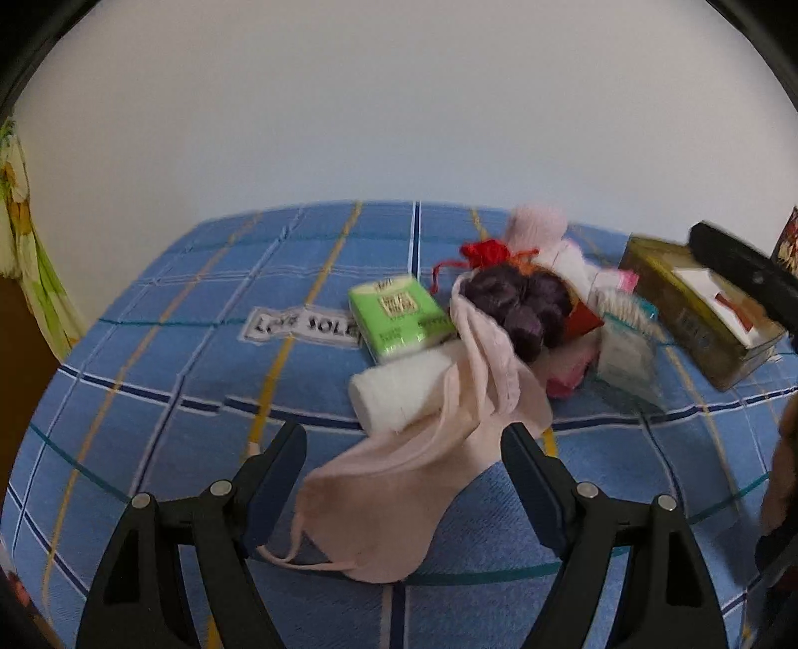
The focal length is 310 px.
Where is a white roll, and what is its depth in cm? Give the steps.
Position in the image: (394, 394)
Opposite edges: (400, 357), (420, 415)
Apparent size = √((420 - 400)² + (415 - 357)²) = 61 px
True size ≈ 3.0 cm
Depth = focal length × true size / apparent size = 310 × 3.0 / 61 = 15.2 cm
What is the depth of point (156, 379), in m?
0.175
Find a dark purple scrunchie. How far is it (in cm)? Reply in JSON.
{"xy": [519, 304], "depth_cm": 15.3}
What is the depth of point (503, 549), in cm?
10.9
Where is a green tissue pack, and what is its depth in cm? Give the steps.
Position in the image: (399, 317)
Opposite edges: (360, 329), (436, 301)
Apparent size = √((436 - 360)² + (329 - 301)²) = 81 px
True size ≈ 5.1 cm
Depth = focal length × true size / apparent size = 310 × 5.1 / 81 = 19.5 cm
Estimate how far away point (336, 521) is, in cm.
11.9
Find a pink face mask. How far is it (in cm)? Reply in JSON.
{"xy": [394, 489], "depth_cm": 13.1}
